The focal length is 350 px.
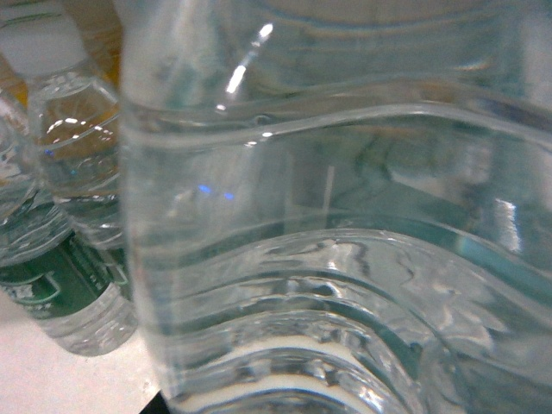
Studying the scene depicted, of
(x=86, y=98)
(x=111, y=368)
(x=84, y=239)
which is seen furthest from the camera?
(x=111, y=368)

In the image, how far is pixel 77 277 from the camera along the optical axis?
0.709ft

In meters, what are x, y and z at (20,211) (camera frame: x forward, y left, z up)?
(0.180, 0.138, 0.001)

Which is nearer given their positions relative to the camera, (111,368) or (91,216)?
(91,216)

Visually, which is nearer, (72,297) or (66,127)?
(66,127)

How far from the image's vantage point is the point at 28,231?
187mm

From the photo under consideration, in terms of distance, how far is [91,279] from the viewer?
8.85 inches

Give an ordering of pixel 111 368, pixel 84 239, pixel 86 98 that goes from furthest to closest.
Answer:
pixel 111 368 → pixel 84 239 → pixel 86 98

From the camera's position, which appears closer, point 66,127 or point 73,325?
point 66,127

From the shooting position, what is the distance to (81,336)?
0.250 metres

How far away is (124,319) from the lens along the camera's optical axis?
0.262 meters

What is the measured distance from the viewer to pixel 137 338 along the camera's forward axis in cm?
28.0

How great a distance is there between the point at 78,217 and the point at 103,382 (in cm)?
14.3

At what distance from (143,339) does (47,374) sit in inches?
2.92

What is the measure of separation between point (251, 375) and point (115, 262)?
0.142 m

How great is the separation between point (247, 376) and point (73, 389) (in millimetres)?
229

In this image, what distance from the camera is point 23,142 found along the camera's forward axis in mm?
177

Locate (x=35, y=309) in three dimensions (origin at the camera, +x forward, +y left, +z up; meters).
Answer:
(0.218, 0.157, -0.061)

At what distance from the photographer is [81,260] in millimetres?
215

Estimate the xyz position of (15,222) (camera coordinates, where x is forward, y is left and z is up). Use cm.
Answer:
(18.1, 14.1, -0.4)

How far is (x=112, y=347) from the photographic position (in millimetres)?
269

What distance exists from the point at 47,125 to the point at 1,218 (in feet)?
0.196

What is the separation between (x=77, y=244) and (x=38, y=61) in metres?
0.109
